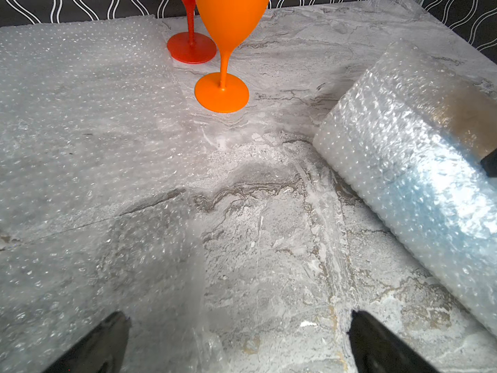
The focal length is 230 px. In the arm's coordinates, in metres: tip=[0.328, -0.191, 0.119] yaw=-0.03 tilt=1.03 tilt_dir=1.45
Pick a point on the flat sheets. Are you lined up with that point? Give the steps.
Flat sheets: at (22, 107)
Where the gripper would land, going straight down: (224, 340)
Error right in the picture ≈ -0.236 m
Error up in the picture ≈ 0.213 m
Picture right, in the arm's axes = (cos(yaw), sin(yaw)) = (cos(-0.03), sin(-0.03)) = (1.000, -0.030)
Picture up, in the arm's axes = (-sin(yaw), cos(yaw)) = (0.030, 1.000)
Move = error right × picture right + error up × picture up = -0.236 × (1.000, -0.030) + 0.213 × (0.030, 1.000) = (-0.230, 0.220) m
Goal = tip + move = (0.328, -0.191) + (-0.230, 0.220) = (0.098, 0.029) m
Length of the move = √((-0.230)² + 0.220²) = 0.318 m
Lined up (within 0.02 m)? 0.318 ≥ 0.02, so no
